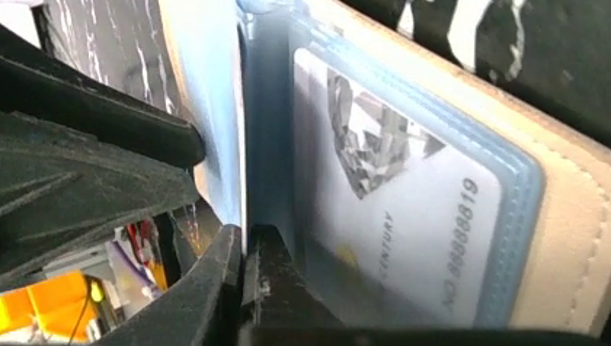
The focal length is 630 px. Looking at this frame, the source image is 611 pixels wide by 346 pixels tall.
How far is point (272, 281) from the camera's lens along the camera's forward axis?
0.10m

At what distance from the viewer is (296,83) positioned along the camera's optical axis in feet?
0.43

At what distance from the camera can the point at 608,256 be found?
0.251 ft

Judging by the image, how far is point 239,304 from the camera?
3.95 inches

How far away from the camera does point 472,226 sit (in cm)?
9.5

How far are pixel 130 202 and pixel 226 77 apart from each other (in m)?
0.06

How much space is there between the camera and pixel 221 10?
0.502 ft

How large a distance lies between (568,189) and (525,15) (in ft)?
0.07

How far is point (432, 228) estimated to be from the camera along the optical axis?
10.3 cm

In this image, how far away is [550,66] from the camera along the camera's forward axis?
8.0 centimetres

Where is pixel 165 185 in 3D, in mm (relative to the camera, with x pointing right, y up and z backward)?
(-43, -4, -192)

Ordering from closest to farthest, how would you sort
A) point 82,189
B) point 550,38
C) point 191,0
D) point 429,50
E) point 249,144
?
point 550,38 < point 429,50 < point 249,144 < point 191,0 < point 82,189

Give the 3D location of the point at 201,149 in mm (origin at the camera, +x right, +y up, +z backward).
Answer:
(-34, 8, -205)

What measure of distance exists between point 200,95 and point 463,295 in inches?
4.38

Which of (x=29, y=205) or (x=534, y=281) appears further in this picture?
(x=29, y=205)

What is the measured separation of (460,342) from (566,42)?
55 millimetres

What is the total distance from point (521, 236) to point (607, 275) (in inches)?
0.48

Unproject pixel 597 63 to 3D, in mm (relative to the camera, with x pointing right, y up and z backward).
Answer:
(34, 13, -74)

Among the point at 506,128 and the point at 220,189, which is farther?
the point at 220,189

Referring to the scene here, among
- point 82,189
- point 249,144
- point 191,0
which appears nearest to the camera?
point 249,144

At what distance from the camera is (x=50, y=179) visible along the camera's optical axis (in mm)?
185
